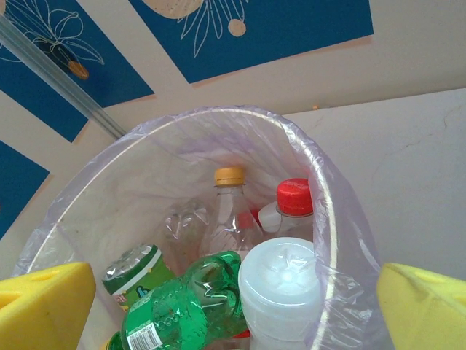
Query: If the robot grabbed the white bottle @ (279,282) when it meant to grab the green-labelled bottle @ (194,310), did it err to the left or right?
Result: right
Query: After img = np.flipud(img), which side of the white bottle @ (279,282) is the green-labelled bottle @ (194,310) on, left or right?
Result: left
